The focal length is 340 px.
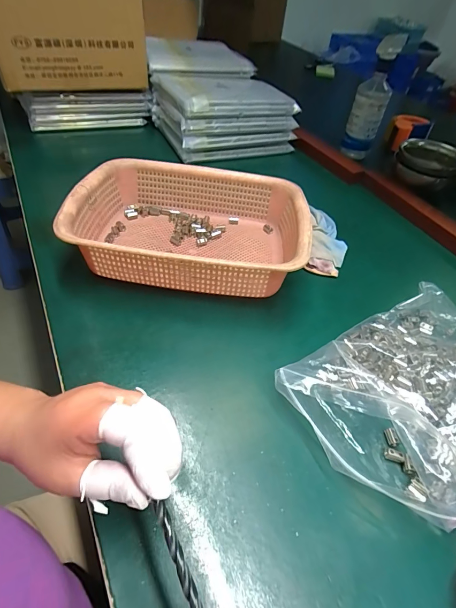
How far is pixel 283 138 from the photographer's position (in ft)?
2.381

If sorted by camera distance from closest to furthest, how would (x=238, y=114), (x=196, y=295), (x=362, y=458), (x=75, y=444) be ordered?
1. (x=75, y=444)
2. (x=362, y=458)
3. (x=196, y=295)
4. (x=238, y=114)

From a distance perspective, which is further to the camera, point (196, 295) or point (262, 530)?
point (196, 295)

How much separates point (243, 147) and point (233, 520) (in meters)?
0.670

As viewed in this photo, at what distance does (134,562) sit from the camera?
0.236m

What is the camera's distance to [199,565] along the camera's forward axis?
0.780 feet

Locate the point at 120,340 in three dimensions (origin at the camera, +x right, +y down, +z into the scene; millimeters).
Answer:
(-117, 40, 365)

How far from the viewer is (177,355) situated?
1.178ft

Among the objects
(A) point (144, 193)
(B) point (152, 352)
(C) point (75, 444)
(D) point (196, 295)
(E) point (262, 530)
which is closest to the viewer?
(C) point (75, 444)

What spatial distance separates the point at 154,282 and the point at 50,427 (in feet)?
0.756

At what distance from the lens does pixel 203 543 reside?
0.247 m

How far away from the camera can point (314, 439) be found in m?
0.311

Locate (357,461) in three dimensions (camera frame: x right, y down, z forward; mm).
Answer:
(116, 141, 300)

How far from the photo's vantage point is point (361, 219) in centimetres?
64.5

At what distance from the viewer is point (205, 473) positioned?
280 mm

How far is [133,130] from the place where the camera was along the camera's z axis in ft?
2.561

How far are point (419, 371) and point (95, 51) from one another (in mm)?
757

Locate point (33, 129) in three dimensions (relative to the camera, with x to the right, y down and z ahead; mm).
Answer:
(-399, -357, 689)

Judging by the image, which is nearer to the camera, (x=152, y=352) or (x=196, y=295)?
(x=152, y=352)

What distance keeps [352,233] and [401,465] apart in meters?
0.434

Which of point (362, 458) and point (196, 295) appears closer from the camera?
point (362, 458)

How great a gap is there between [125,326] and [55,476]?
0.655 ft

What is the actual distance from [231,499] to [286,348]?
166mm
